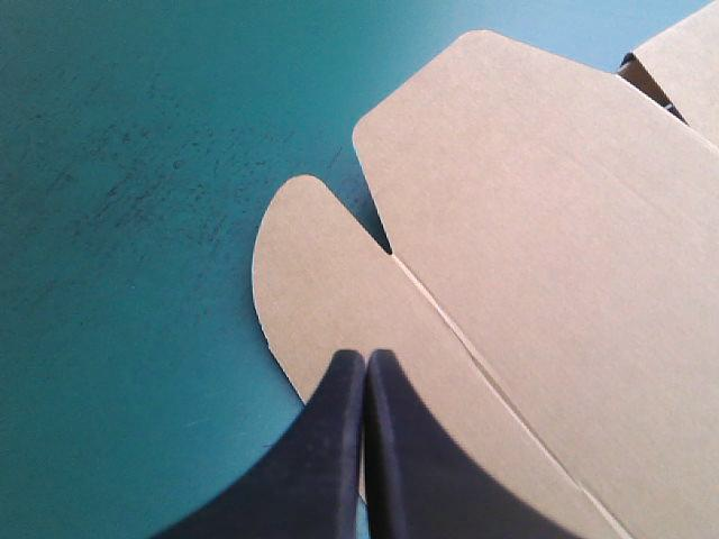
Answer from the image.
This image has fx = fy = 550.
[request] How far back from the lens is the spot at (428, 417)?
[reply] That's 91 millimetres.
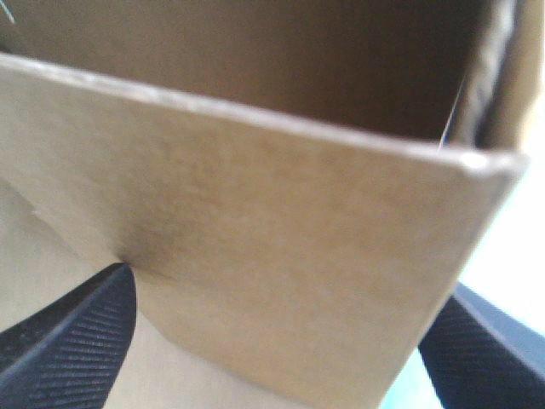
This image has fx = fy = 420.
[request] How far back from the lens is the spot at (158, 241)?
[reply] That's 100 millimetres.
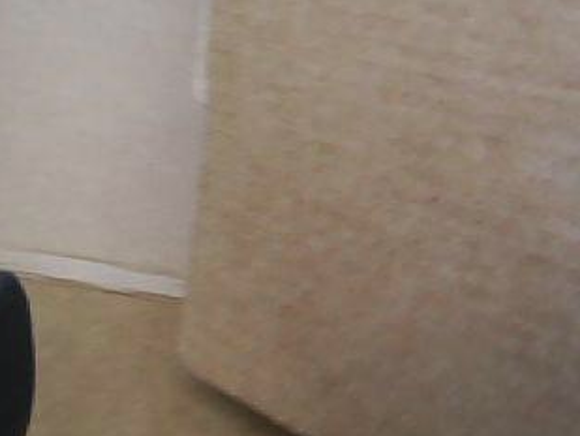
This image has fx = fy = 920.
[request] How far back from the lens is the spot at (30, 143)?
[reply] That's 264 millimetres.
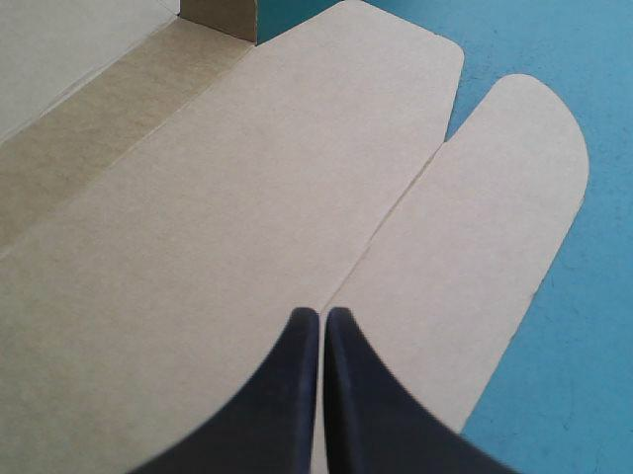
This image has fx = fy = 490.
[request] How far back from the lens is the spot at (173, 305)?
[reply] That's 280 millimetres.
